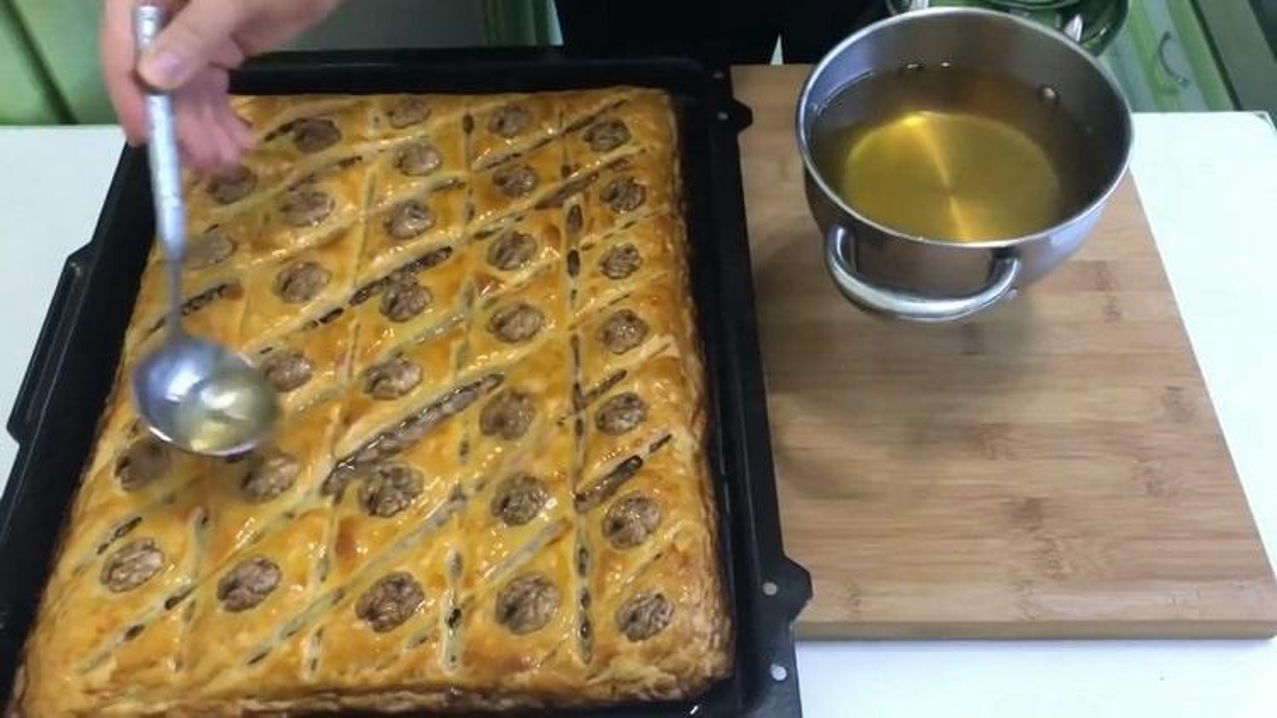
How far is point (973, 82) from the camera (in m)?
0.883
